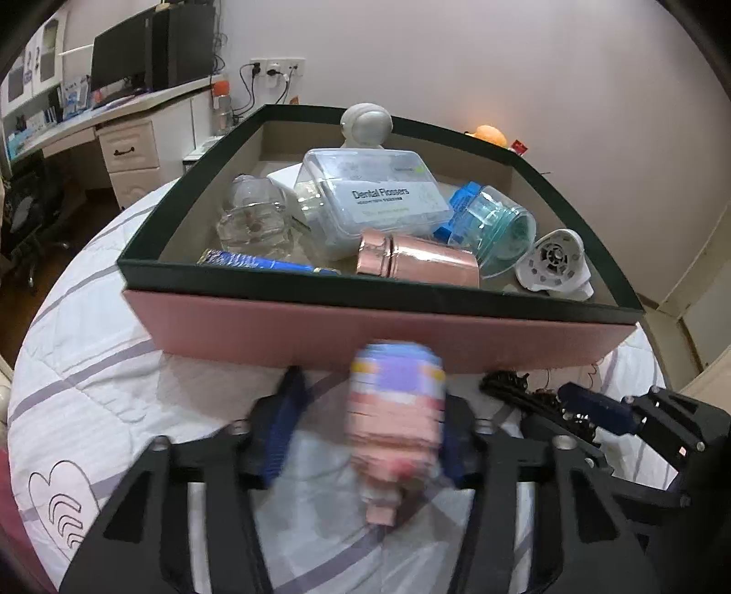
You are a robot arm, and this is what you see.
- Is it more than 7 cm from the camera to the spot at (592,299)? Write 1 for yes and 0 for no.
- 1
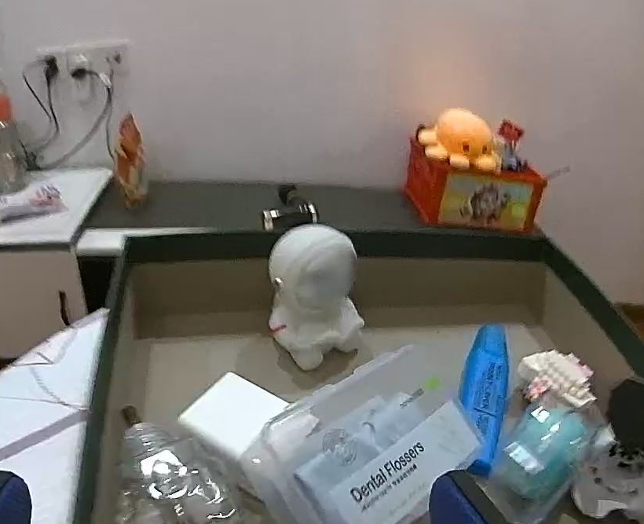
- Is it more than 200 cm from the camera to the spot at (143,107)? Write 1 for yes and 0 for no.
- 0
